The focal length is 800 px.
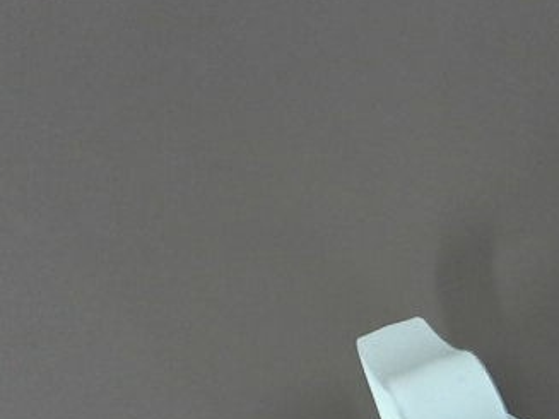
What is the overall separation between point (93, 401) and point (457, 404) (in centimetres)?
12.4

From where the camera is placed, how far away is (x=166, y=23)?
23.7 centimetres

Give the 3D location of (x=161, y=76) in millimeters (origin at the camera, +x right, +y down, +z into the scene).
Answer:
(-34, -39, 238)

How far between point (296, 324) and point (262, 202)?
0.04 m

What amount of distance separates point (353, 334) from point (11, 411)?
0.11 metres

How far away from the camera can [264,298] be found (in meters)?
0.24

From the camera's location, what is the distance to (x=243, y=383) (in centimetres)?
24.1

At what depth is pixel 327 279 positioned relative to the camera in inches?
9.35

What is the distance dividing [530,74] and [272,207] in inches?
3.30

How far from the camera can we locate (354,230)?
0.24 m

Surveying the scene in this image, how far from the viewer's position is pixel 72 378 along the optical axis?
24.4 centimetres

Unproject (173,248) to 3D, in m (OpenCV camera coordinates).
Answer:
(-0.032, 0.012, 0.240)

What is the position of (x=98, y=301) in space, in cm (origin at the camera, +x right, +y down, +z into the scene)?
(-5.5, 2.8, 24.2)

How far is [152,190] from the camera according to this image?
0.24 meters

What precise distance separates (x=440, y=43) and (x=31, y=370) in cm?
15.7

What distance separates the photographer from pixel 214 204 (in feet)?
0.78

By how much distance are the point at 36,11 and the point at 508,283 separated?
15.9 cm

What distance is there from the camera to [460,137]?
0.23 metres
